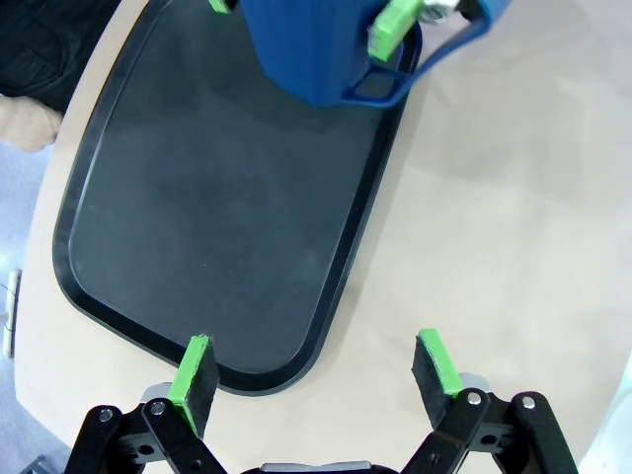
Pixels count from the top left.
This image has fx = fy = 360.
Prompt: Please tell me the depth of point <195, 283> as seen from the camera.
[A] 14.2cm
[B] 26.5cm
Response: [B] 26.5cm

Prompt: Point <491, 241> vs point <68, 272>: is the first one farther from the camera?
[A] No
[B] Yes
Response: [A] No

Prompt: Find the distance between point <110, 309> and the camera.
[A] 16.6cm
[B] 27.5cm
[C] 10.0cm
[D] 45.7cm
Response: [B] 27.5cm

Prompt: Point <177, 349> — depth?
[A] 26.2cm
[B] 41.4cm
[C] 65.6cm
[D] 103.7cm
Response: [A] 26.2cm

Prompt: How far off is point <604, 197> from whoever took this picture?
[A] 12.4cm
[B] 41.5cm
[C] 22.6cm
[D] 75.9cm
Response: [C] 22.6cm

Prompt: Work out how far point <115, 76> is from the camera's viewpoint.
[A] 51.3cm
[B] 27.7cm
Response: [B] 27.7cm

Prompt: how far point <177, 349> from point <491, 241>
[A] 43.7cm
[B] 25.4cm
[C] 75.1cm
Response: [B] 25.4cm

